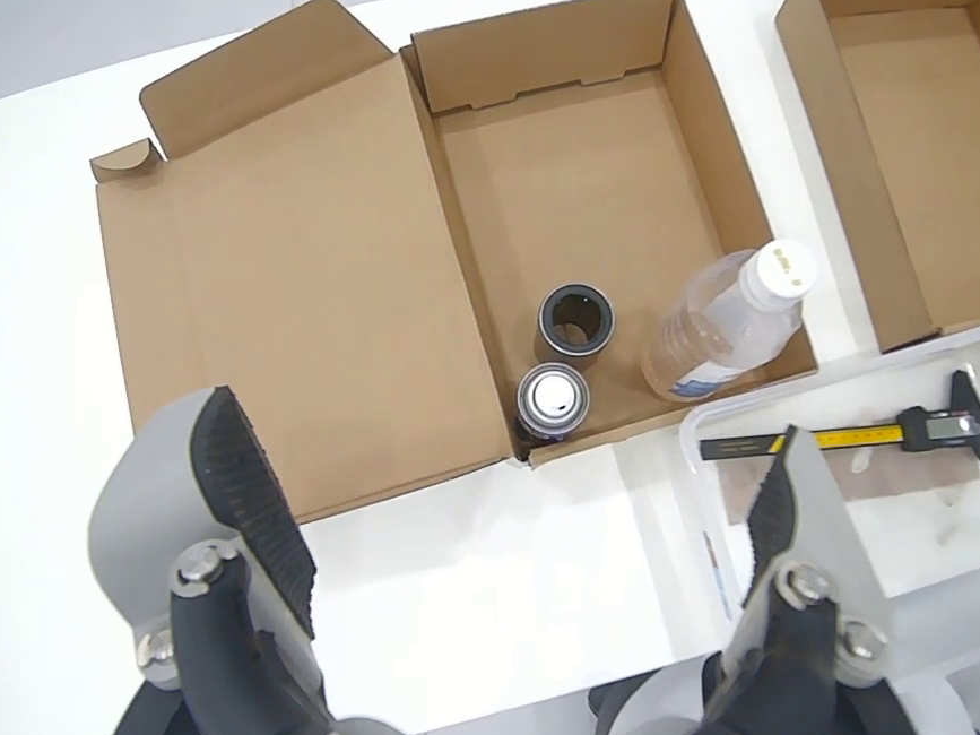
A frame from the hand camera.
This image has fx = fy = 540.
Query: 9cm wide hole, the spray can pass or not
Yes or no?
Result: Yes.
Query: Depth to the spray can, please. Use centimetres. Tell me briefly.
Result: Close to 32.0cm.
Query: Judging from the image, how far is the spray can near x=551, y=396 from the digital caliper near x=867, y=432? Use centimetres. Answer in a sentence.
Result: That's roughly 27.1cm.
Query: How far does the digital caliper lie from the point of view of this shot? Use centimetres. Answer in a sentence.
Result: The digital caliper sits about 41.7cm away.
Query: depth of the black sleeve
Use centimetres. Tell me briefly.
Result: Roughly 38.8cm.
